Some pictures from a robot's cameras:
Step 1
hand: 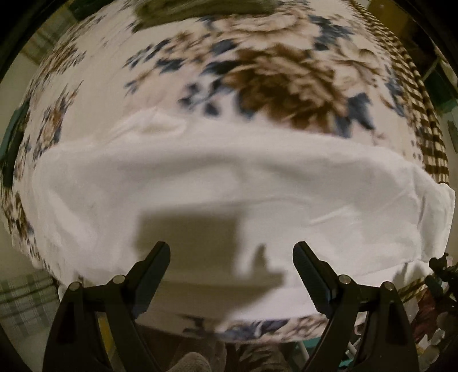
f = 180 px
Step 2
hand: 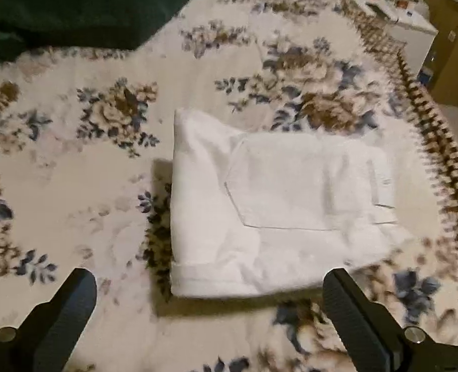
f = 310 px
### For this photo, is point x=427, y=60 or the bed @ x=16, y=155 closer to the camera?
the bed @ x=16, y=155

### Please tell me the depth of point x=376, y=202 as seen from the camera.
36.1 centimeters

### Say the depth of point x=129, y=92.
63.3 centimeters

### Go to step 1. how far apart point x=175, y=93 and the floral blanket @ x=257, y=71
10.5 centimeters

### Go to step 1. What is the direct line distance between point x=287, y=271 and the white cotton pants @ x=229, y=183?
11.2 centimeters

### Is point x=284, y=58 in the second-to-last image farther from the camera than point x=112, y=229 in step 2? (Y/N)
N

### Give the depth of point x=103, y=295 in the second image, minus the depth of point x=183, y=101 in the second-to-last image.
21.2 centimeters

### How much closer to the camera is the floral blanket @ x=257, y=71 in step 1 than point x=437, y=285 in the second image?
23.8 centimeters

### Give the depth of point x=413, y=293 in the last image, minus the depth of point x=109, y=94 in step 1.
21.4 centimeters

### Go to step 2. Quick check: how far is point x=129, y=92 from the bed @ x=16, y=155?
29.0 centimeters

